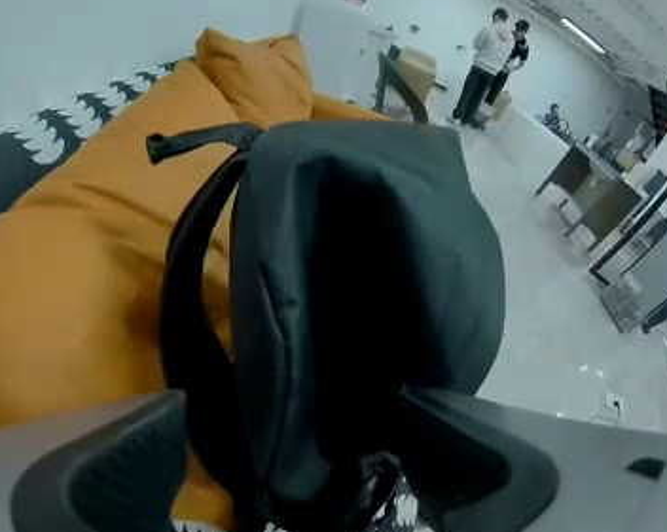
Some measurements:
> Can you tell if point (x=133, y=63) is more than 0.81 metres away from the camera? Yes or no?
No
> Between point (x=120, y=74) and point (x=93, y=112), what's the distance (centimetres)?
Around 13.1 centimetres
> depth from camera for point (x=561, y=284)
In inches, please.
Around 76.5 inches
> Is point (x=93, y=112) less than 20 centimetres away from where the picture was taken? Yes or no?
No
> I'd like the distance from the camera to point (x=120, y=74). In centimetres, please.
Around 34.2 centimetres
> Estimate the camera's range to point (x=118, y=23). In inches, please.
Around 11.2 inches
